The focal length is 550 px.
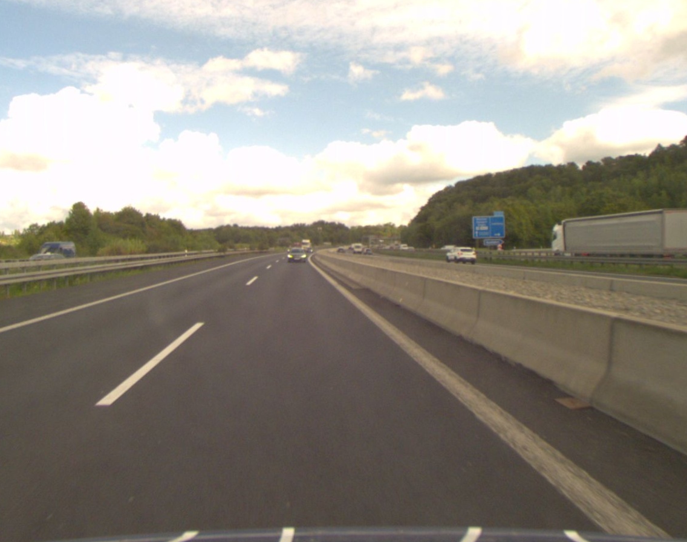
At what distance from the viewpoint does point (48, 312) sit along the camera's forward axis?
46.6ft

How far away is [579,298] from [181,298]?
484 inches

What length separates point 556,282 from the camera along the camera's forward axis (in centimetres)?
1170

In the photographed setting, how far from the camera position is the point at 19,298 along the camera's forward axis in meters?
19.1

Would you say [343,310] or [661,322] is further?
[343,310]

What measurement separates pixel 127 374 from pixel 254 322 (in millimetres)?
4717

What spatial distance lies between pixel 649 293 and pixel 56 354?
9.28m

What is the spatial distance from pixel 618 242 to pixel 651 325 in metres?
43.3

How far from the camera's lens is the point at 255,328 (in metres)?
11.2

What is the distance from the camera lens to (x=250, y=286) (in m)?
22.9

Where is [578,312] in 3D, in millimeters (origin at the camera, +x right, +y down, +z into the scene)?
(3219, 566, 8144)

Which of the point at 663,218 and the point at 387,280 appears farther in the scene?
the point at 663,218

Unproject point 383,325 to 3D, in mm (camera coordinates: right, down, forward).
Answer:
(723, 1107, 11456)

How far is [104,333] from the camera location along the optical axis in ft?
34.6

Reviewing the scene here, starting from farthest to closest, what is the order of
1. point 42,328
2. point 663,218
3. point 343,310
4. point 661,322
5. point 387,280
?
point 663,218 → point 387,280 → point 343,310 → point 42,328 → point 661,322

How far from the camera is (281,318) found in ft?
41.9

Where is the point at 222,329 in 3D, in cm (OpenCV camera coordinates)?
(-258, 120, 1124)

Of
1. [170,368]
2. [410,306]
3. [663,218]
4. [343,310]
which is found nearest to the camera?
[170,368]

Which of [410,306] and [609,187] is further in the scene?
[609,187]

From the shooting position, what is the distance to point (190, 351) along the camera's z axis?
8.77 metres

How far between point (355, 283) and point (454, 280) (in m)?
9.46

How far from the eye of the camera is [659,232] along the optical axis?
41.4 m

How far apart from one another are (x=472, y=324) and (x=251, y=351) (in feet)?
11.5
